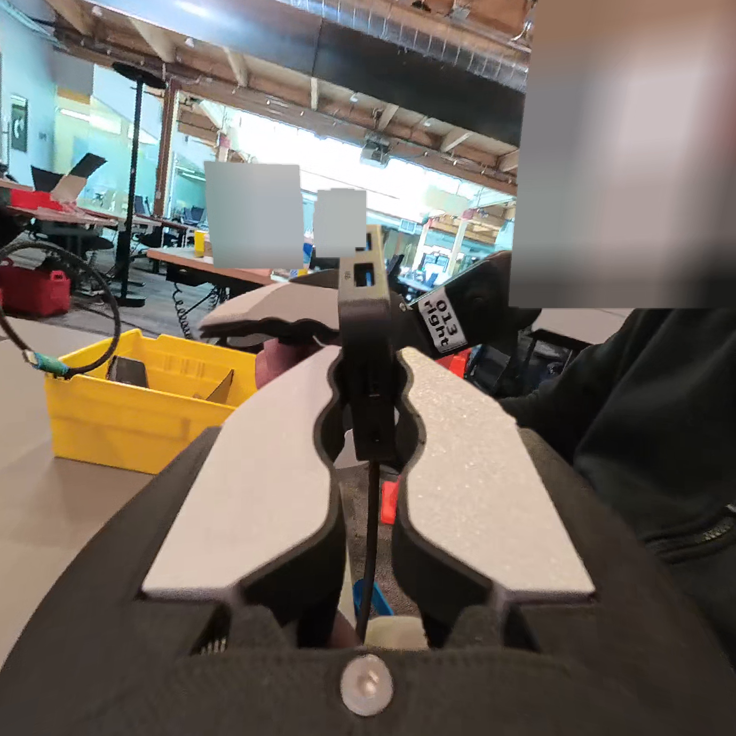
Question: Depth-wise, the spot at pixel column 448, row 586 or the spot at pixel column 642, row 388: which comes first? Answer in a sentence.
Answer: The nearer one is the spot at pixel column 448, row 586.

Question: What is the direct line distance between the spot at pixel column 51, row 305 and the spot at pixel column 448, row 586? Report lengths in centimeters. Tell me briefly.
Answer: Close to 386.3 centimeters.

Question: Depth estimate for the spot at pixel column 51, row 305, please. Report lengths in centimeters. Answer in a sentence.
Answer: It's roughly 313.8 centimeters from the lens.

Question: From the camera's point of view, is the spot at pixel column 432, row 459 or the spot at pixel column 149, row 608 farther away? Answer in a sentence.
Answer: That's the spot at pixel column 432, row 459.

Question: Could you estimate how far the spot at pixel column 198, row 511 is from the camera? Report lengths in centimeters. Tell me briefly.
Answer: Approximately 7.4 centimeters.

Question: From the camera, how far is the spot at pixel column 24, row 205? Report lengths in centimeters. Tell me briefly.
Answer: Roughly 294.3 centimeters.

